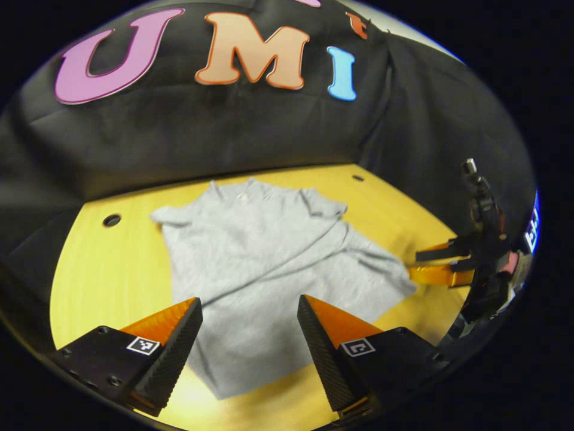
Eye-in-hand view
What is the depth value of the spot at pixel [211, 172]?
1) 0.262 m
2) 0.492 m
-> 2
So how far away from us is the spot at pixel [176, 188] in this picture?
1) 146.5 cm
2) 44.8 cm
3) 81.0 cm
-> 2
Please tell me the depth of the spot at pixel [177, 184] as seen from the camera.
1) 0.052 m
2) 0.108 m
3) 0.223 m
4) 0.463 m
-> 4
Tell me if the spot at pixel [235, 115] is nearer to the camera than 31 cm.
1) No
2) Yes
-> 1
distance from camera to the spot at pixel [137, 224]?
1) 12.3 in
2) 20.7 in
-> 1
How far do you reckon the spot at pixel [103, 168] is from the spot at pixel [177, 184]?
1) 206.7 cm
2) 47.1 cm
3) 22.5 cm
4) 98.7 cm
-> 3
